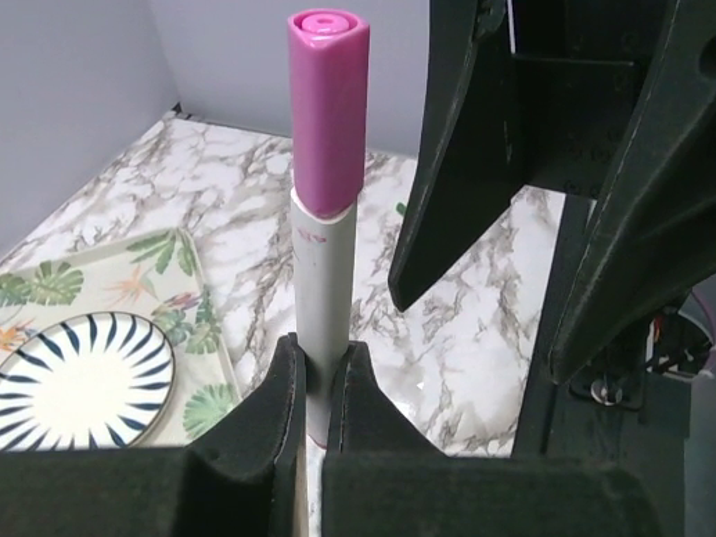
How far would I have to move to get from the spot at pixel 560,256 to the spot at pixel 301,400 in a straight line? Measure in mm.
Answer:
About 651 mm.
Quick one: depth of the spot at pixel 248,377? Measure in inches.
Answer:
It's roughly 23.1 in from the lens.
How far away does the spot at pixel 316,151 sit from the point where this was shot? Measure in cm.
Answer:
I'd say 8.9 cm.
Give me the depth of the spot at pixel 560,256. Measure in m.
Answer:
It's roughly 0.692 m from the lens.
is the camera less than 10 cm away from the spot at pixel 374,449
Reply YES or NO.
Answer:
YES
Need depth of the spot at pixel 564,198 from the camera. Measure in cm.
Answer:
I'd say 77.1 cm.
